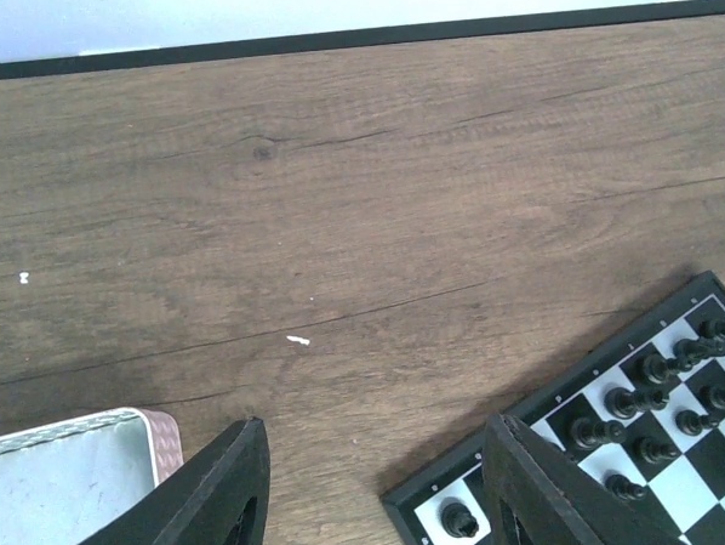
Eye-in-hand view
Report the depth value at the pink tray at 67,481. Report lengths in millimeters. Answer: 269 mm
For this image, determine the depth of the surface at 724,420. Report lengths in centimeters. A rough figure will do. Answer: 29 cm
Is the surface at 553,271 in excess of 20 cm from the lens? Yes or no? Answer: yes
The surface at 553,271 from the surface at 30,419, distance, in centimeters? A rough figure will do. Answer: 35 cm
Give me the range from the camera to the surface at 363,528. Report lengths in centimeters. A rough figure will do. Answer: 27 cm
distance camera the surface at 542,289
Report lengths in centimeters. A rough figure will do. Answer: 33 cm
